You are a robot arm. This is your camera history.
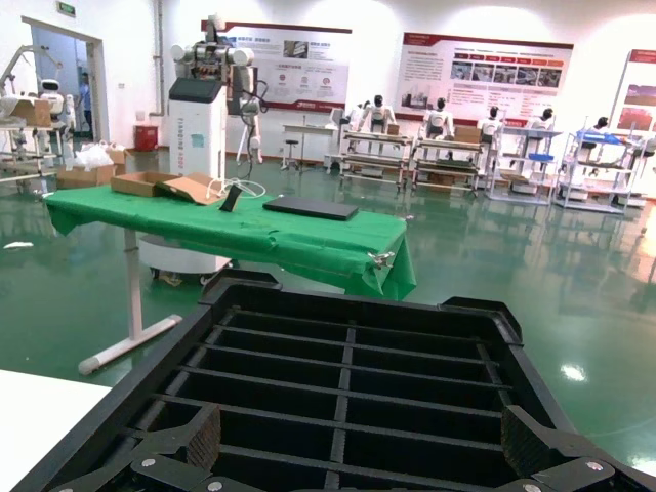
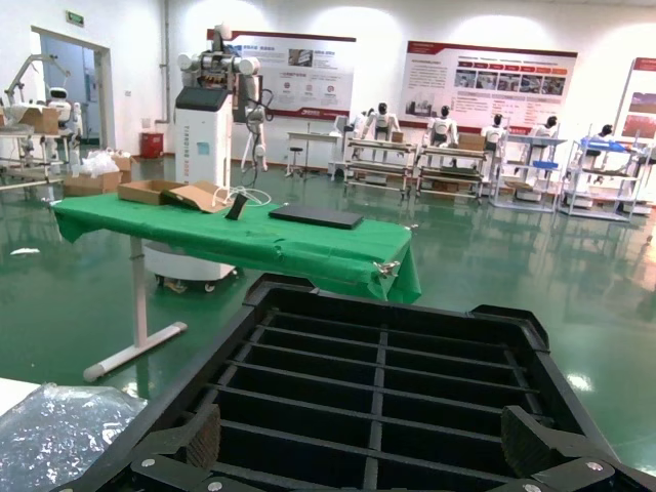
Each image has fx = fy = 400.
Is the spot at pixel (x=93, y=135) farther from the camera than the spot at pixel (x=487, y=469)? yes
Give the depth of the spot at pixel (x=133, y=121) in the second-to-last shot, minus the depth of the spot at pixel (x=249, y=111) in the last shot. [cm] 591 cm
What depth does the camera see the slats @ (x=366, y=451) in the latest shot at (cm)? around 29 cm
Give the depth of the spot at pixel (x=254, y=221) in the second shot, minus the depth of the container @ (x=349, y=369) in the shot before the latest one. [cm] 106 cm
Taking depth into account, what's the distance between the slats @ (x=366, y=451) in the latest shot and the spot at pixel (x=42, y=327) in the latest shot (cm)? around 221 cm
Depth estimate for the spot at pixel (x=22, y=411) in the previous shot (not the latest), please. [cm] around 45 cm
